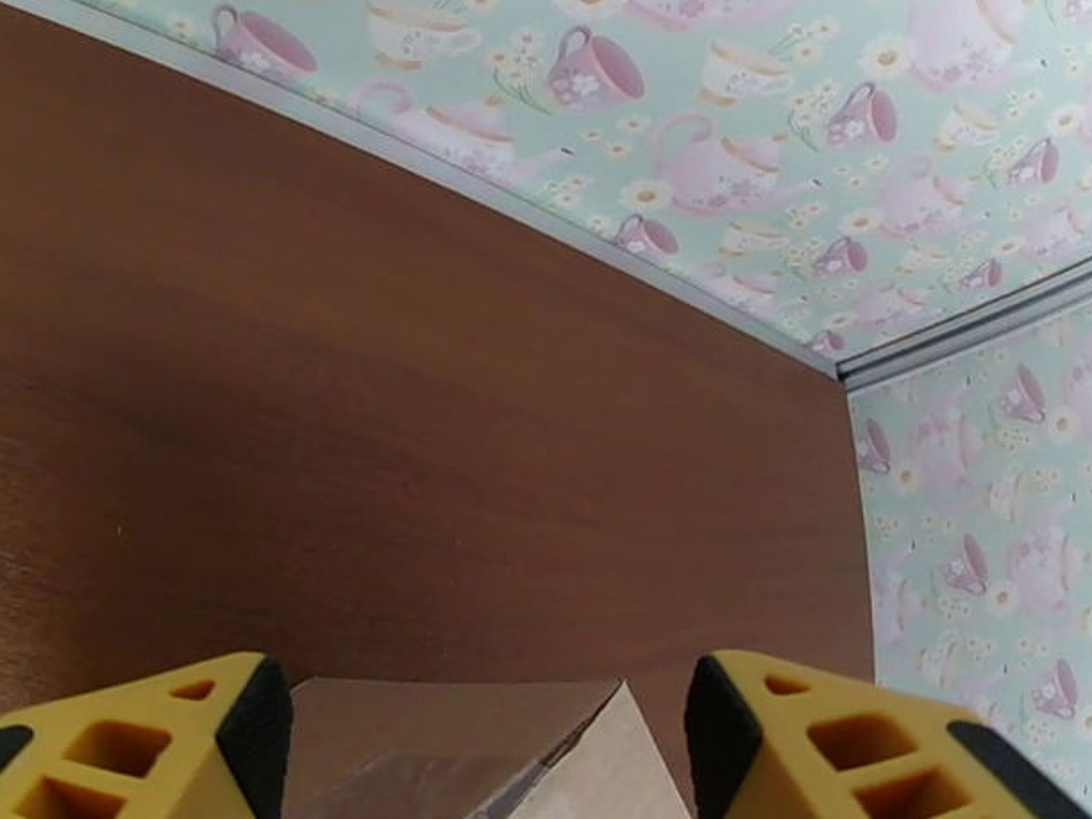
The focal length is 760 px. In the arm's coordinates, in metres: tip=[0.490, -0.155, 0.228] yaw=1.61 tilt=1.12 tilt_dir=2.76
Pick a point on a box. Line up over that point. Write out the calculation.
Box: at (599, 778)
Going straight down, the gripper lands at: (123, 640)
Error right in the picture ≈ 0.081 m
Error up in the picture ≈ -0.030 m
Picture right, in the arm's axes = (cos(yaw), sin(yaw)) = (cos(1.61), sin(1.61)) = (-0.039, 0.999)
Picture up, in the arm's axes = (-sin(yaw), cos(yaw)) = (-0.999, -0.039)
Move = error right × picture right + error up × picture up = 0.081 × (-0.039, 0.999) + (-0.030) × (-0.999, -0.039) = (0.027, 0.082) m
Target = tip + move = (0.490, -0.155) + (0.027, 0.082) = (0.517, -0.073) m
Distance to move = √(0.027² + 0.082²) = 0.086 m
Lined up already (within 0.02 m)? 0.086 ≥ 0.02, so no
